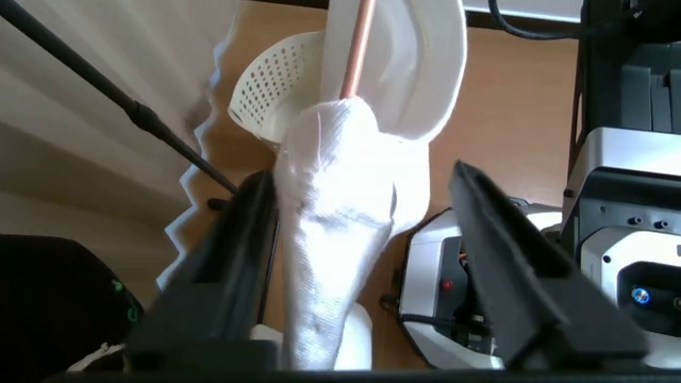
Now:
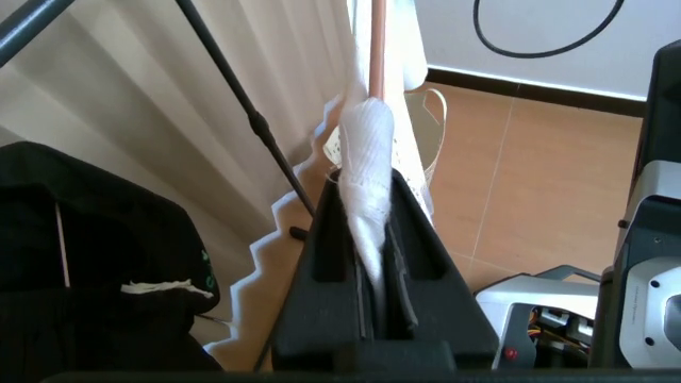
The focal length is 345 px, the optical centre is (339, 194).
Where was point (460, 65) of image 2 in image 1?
out of view
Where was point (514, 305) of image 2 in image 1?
[446, 240]
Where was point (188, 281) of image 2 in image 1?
[105, 340]
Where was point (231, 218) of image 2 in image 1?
[134, 210]
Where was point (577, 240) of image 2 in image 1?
[488, 162]
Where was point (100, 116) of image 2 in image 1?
out of view
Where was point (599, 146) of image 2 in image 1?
[499, 66]
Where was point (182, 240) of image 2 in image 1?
[80, 291]
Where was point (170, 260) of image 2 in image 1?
[72, 327]
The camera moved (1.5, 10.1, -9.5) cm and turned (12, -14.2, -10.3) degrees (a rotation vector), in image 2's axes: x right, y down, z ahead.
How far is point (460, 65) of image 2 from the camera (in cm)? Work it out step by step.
Same point in image 1: out of view, so can't triangulate
Depth by eye ≈ 163.2 cm
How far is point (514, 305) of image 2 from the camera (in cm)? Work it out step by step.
Same point in image 1: (446, 240)
Lens distortion: small
Without the rotation = (446, 240) rotated by (-12, 14.2, 10.3) degrees = (541, 358)
Disparity in y = 358 - 305 = 53 px
Pixels from centre = 358 - 194 = 164 px
Depth = (focal length * move down - pixels from centre * move ahead) / disparity = (345 * 10.1 - 164 * (-9.5)) / 53 = (3484.5 - (-1558)) / 53 = 5042.5 / 53 = 95.1 cm
